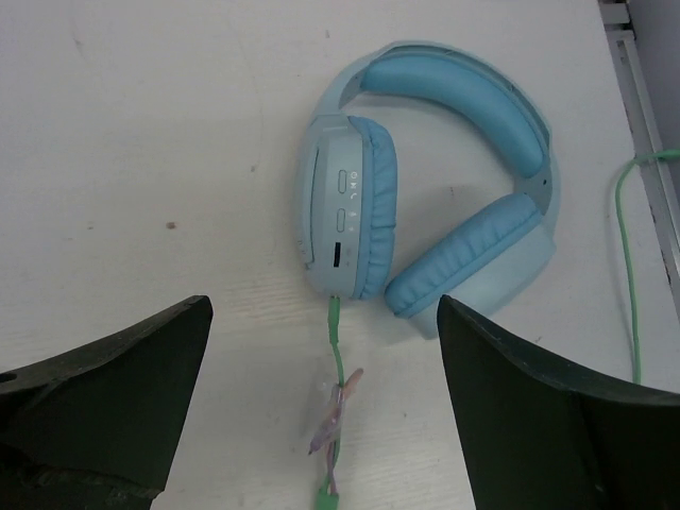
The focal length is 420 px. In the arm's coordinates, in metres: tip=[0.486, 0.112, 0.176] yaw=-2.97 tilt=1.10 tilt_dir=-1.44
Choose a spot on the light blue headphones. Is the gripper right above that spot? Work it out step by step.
Light blue headphones: pixel (367, 207)
Going straight down, the gripper lands at: (312, 328)
Gap right in the image ≈ 0.026 m
Gap up in the image ≈ 0.060 m
Image right, in the arm's axes = (cos(yaw), sin(yaw)) = (cos(-2.97), sin(-2.97)) = (-0.985, -0.171)
Image up, in the arm's axes = (-sin(yaw), cos(yaw)) = (0.171, -0.985)
Move = gap right × image right + gap up × image up = 0.026 × (-0.985, -0.171) + 0.060 × (0.171, -0.985) = (-0.015, -0.064) m
New position = tip + move = (0.486, 0.112) + (-0.015, -0.064) = (0.471, 0.048) m
Length of the move = √((-0.015)² + (-0.064)²) = 0.066 m
Lined up (within 0.02 m)? 0.066 ≥ 0.02, so no
